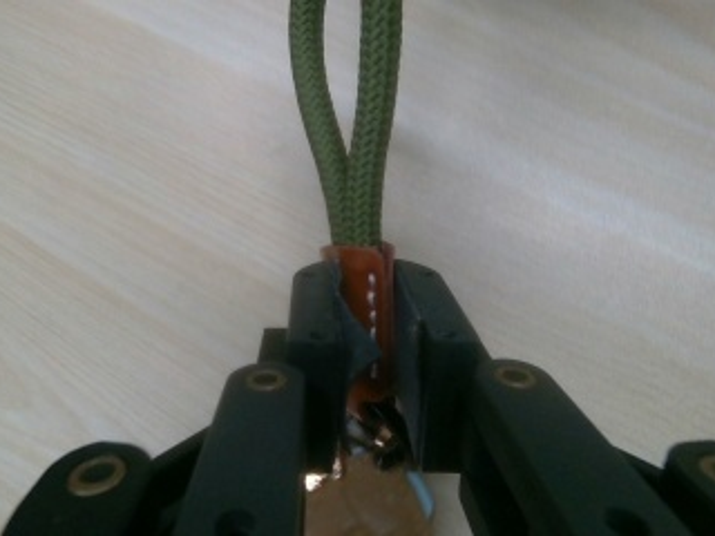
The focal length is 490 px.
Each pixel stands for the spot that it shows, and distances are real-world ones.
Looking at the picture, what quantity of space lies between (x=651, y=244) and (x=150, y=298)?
0.15 metres

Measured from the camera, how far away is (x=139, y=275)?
15.3 cm

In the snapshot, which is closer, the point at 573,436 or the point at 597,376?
the point at 573,436

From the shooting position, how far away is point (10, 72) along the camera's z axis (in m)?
0.16

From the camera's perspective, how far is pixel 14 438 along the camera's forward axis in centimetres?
15.3

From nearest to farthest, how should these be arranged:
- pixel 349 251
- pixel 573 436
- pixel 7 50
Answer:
pixel 573 436
pixel 349 251
pixel 7 50

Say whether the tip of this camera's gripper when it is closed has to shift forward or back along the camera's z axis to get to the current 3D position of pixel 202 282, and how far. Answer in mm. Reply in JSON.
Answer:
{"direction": "forward", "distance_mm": 38}

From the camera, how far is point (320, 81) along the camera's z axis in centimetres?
8.9

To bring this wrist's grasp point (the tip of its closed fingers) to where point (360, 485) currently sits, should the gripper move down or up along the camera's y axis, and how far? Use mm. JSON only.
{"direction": "down", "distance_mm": 36}

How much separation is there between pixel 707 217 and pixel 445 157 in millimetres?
71

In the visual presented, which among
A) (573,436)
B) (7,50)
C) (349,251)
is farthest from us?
(7,50)

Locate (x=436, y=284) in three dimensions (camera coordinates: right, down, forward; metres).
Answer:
(0.015, 0.003, 0.093)

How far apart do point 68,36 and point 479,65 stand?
0.14 m

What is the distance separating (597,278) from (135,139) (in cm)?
14.8

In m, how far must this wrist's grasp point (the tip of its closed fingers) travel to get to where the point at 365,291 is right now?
0.02

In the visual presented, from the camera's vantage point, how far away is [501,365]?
75mm

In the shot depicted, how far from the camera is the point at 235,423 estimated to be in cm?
5.9

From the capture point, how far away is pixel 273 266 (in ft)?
0.49

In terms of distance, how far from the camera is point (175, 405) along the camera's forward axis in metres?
0.15

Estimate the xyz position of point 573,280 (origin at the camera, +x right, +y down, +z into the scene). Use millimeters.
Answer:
(59, 3, 139)

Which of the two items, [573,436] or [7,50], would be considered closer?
[573,436]

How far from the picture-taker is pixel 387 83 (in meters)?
0.08

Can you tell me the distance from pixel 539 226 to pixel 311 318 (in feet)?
0.29

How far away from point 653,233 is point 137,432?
16.3 cm

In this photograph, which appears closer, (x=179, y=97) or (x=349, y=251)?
(x=349, y=251)

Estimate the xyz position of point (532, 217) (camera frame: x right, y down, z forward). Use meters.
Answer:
(0.049, -0.014, 0.142)

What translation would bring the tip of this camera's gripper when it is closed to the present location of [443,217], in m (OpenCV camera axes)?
(0.025, -0.021, 0.031)
